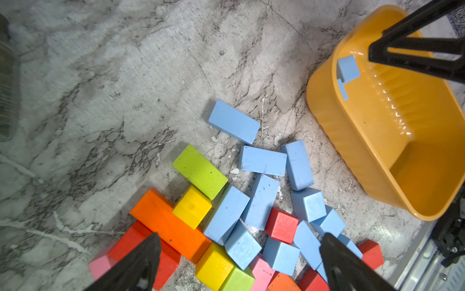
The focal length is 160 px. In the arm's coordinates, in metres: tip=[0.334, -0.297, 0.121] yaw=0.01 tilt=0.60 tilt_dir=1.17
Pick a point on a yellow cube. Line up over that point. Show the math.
Yellow cube: at (191, 209)
Where the gripper would land: (214, 199)
Offset right in the picture ≈ -0.027 m
Offset up in the picture ≈ -0.002 m
Picture right, in the arm's axes = (cos(yaw), sin(yaw)) = (cos(0.01), sin(0.01)) = (1.000, 0.010)
Picture up, in the arm's axes = (-sin(yaw), cos(yaw)) = (-0.010, 1.000)
Move = offset right × picture right + offset up × picture up = -0.027 × (1.000, 0.010) + (-0.002) × (-0.010, 1.000) = (-0.027, -0.002) m
Target = tip + move = (0.334, -0.297) + (-0.027, -0.002) = (0.307, -0.299) m
Length of the move = √((-0.027)² + (-0.002)²) = 0.027 m
Lined up before the move (within 0.02 m)? 0.027 ≥ 0.02, so no
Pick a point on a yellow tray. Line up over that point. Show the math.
Yellow tray: at (394, 131)
Where the gripper would land: (214, 199)
Offset right in the picture ≈ 0.299 m
Offset up in the picture ≈ 0.088 m
Picture right, in the arm's axes = (cos(yaw), sin(yaw)) = (cos(0.01), sin(0.01)) = (1.000, 0.010)
Picture up, in the arm's axes = (-sin(yaw), cos(yaw)) = (-0.010, 1.000)
Move = offset right × picture right + offset up × picture up = 0.299 × (1.000, 0.010) + 0.088 × (-0.010, 1.000) = (0.298, 0.091) m
Target = tip + move = (0.334, -0.297) + (0.298, 0.091) = (0.632, -0.206) m
Length of the move = √(0.298² + 0.091²) = 0.312 m
Lined up before the move (within 0.02 m)? 0.312 ≥ 0.02, so no
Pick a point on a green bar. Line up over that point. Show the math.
Green bar: at (191, 164)
Where the gripper would land: (214, 199)
Offset right in the picture ≈ -0.028 m
Offset up in the picture ≈ 0.040 m
Picture right, in the arm's axes = (cos(yaw), sin(yaw)) = (cos(0.01), sin(0.01)) = (1.000, 0.010)
Picture up, in the arm's axes = (-sin(yaw), cos(yaw)) = (-0.010, 1.000)
Move = offset right × picture right + offset up × picture up = -0.028 × (1.000, 0.010) + 0.040 × (-0.010, 1.000) = (-0.028, 0.040) m
Target = tip + move = (0.334, -0.297) + (-0.028, 0.040) = (0.306, -0.257) m
Length of the move = √((-0.028)² + 0.040²) = 0.049 m
Lined up before the move (within 0.02 m)? 0.049 ≥ 0.02, so no
